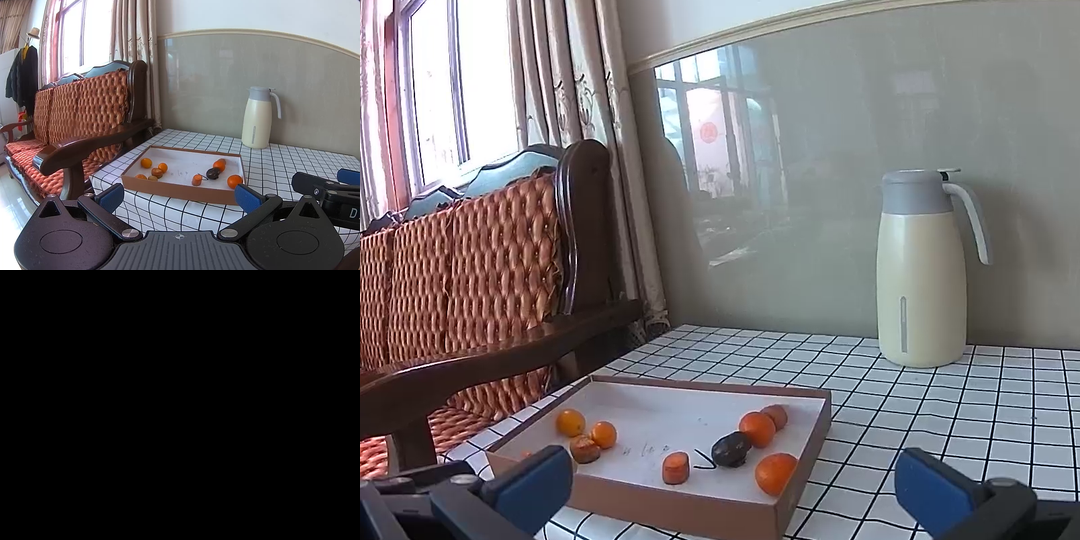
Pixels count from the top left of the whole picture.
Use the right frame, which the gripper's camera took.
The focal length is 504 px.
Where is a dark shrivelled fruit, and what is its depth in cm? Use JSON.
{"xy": [731, 449], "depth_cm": 50.1}
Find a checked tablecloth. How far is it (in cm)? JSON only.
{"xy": [1050, 428], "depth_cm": 47.4}
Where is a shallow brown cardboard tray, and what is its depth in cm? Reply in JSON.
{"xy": [672, 504], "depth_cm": 40.6}
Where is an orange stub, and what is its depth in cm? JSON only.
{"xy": [674, 468], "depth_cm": 48.3}
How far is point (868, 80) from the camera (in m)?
0.721
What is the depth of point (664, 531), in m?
0.420
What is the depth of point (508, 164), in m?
1.060
